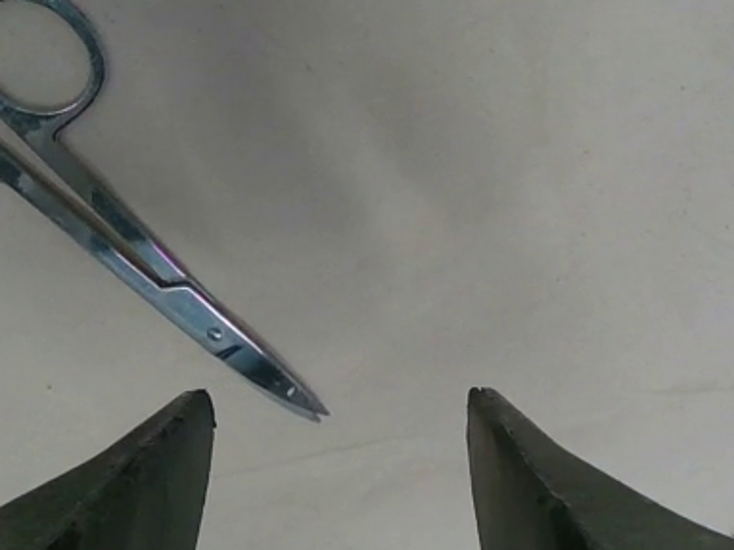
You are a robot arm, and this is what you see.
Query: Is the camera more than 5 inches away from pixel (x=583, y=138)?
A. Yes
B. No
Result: A
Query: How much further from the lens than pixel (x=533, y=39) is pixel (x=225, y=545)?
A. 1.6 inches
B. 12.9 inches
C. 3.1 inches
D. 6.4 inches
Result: C
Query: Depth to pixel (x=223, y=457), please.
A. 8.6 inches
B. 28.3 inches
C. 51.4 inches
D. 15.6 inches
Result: A
